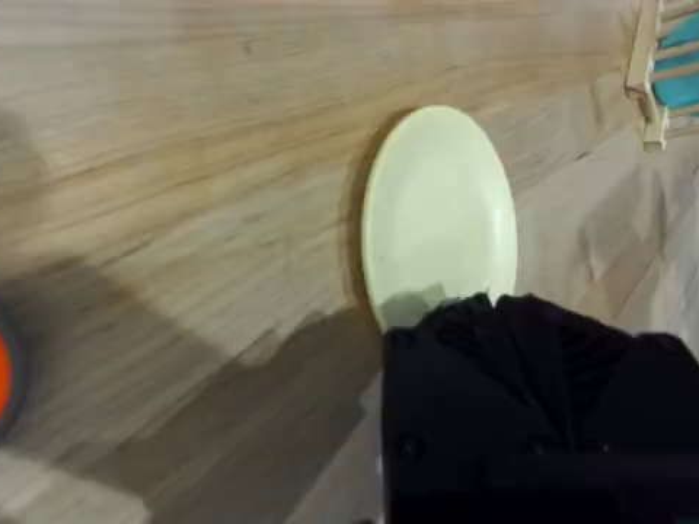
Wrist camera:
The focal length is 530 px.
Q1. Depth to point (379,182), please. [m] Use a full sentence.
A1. From where the picture was taken, point (379,182) is about 0.192 meters away.

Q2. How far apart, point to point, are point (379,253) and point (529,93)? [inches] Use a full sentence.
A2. distance from point (379,253) to point (529,93) is roughly 6.6 inches

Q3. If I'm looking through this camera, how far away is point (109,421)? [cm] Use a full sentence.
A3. Measured from the camera, point (109,421) is 12.8 centimeters away.

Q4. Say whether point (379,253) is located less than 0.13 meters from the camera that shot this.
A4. No.

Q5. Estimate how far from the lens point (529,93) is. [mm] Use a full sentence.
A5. Measured from the camera, point (529,93) is 301 millimeters away.

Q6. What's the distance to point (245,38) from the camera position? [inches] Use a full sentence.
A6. The camera sees point (245,38) at a depth of 6.2 inches.

